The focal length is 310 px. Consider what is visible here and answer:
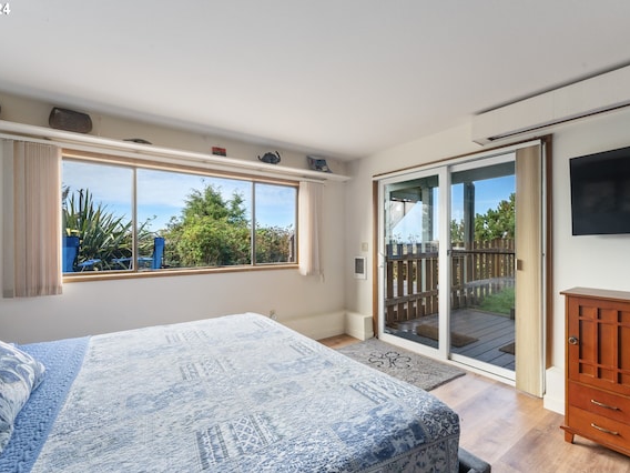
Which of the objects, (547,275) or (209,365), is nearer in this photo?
(209,365)

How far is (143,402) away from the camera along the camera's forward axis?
1.22 meters

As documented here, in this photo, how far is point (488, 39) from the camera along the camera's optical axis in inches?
70.0

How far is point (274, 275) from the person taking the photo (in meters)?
3.94

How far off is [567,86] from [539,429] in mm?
2440

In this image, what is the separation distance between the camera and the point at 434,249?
11.6ft

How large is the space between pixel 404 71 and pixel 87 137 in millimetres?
2577

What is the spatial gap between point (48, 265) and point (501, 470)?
3.52 metres

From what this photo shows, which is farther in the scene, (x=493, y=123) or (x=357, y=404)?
(x=493, y=123)

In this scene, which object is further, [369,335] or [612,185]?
[369,335]

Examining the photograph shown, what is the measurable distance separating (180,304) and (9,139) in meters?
1.96

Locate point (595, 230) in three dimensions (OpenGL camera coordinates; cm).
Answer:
(202, 4, -225)

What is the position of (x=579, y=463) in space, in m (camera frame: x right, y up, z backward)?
(1.55, -1.33, -1.83)

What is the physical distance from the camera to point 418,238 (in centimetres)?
374

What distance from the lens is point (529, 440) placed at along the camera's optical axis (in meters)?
2.04

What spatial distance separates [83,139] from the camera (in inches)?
105

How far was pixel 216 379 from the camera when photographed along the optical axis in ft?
4.64

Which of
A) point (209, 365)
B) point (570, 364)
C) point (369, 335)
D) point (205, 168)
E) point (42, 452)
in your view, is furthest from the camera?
point (369, 335)

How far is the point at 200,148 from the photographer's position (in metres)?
3.33

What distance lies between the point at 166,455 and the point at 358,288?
3668 mm

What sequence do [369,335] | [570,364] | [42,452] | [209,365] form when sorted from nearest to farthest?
[42,452]
[209,365]
[570,364]
[369,335]

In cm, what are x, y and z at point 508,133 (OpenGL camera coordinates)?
(161, 85, -260)

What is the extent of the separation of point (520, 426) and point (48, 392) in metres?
2.78
